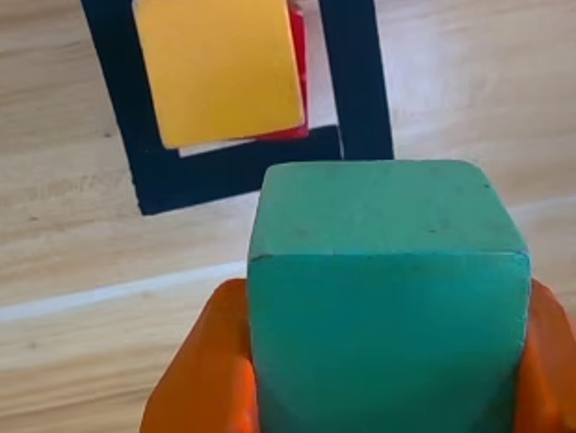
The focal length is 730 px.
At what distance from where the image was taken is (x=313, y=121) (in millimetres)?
282

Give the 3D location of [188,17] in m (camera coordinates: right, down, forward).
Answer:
(-0.025, -0.050, 0.188)

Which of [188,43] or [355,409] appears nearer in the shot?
[355,409]

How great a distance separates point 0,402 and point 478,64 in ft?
0.799

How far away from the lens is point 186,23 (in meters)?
0.188

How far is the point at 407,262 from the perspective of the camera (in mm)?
104

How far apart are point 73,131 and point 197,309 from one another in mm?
87

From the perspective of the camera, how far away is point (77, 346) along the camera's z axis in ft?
1.019

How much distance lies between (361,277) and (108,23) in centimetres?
19.4

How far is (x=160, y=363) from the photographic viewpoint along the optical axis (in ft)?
1.035

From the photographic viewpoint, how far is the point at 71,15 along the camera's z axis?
10.47 inches

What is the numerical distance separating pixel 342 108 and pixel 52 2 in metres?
0.109

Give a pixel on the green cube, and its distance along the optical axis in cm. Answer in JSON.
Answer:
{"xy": [385, 313], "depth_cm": 10.7}

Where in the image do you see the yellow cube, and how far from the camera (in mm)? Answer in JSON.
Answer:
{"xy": [218, 56], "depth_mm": 191}

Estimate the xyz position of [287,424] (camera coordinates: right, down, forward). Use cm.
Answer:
(0.0, 3.3, 11.5)

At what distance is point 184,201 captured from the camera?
0.954 feet

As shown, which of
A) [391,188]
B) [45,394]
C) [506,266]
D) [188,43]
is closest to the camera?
[506,266]

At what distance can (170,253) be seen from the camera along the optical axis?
0.978 ft

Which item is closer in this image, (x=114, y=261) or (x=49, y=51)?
(x=49, y=51)
